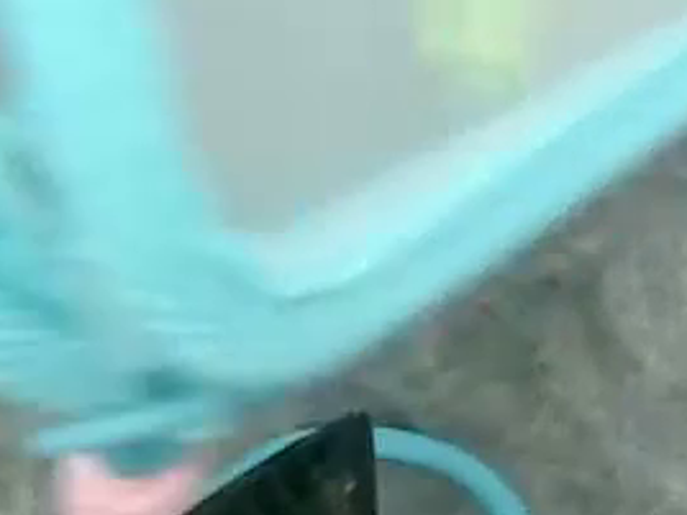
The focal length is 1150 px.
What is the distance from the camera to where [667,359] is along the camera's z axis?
21.9 cm

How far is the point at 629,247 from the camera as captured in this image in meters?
0.22

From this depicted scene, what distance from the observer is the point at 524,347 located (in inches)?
8.39

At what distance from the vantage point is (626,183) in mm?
221

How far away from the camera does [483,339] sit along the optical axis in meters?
0.21

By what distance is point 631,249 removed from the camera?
0.22 m

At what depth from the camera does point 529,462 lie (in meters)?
0.21

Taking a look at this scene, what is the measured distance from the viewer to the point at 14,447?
0.19 metres

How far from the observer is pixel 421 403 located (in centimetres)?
20.8
